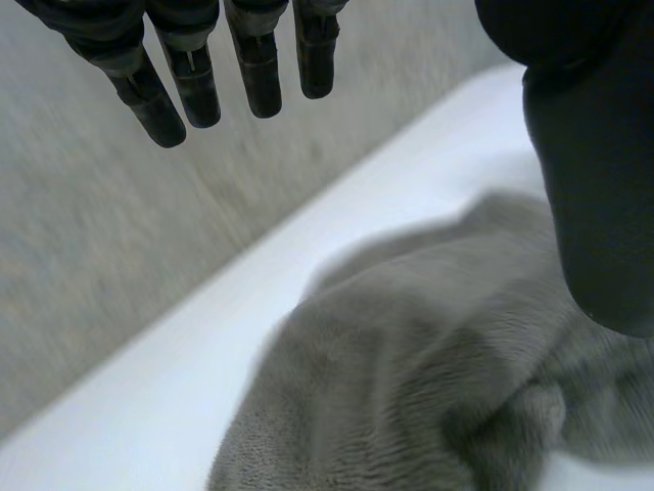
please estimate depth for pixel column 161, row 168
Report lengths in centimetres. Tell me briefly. The camera sees pixel column 161, row 168 at a depth of 61.6 cm.
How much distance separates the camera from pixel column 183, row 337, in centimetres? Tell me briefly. Pixel column 183, row 337 has a depth from the camera of 58.2 cm.
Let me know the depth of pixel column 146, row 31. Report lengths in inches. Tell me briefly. Relative to the camera, pixel column 146, row 31 sits at a depth of 22.5 in.
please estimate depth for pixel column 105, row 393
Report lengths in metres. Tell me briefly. In camera coordinates, pixel column 105, row 393 has a depth of 0.556 m.
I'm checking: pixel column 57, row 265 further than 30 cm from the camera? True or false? true
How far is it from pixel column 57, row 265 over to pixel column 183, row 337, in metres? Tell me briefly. The straight-line distance between pixel column 57, row 265 and pixel column 183, row 337 is 0.206 m.
